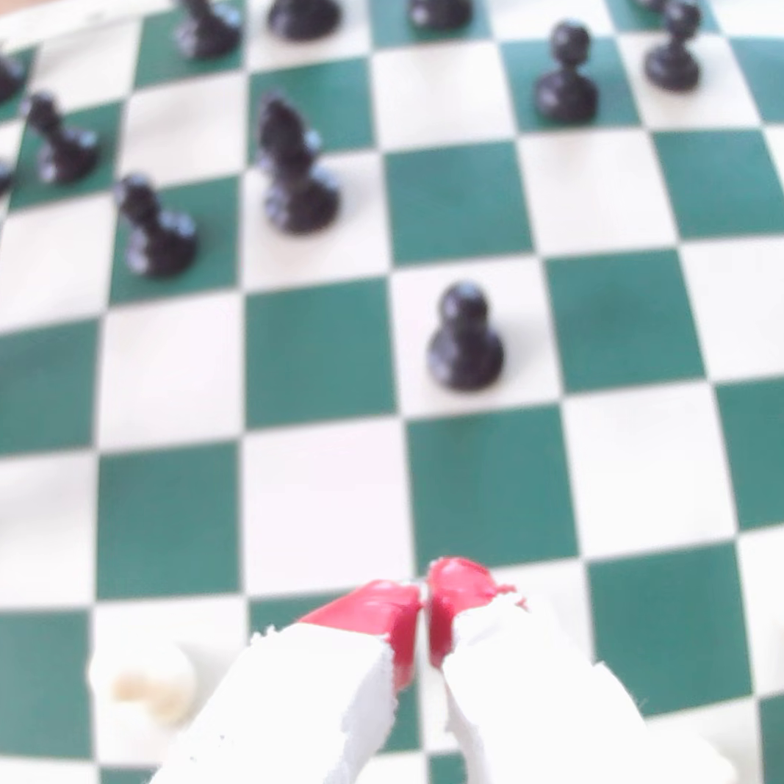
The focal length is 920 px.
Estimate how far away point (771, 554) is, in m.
0.183
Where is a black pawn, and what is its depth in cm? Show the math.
Location: (467, 350)
Opposite edges: (433, 336), (498, 336)
Size in pixels = 498 - 433 = 65 px
Actual size ≈ 1.5 cm
Distance = focal length × actual size / size in pixels = 920 × 1.5 / 65 = 21.2 cm
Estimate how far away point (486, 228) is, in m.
0.226
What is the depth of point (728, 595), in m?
0.182
